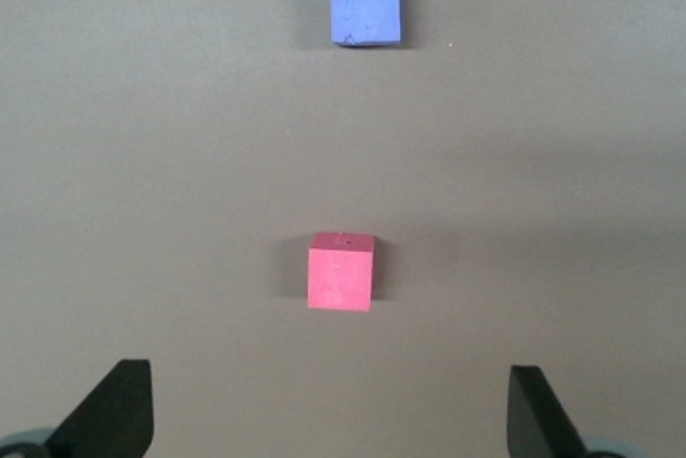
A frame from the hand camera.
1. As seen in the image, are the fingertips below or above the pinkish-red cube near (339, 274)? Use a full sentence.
The fingertips appear below the pinkish-red cube near (339, 274) in the image.
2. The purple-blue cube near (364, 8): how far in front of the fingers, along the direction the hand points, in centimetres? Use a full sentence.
In the gripper's forward direction, the gap from the tips to the purple-blue cube near (364, 8) measures 38.3 centimetres.
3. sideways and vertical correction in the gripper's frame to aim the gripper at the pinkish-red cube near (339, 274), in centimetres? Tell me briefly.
It's 1.8 centimetres to the left and 7.0 centimetres down.
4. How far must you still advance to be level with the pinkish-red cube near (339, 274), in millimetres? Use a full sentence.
The axial distance from the jaws to the pinkish-red cube near (339, 274) is 401 millimetres.
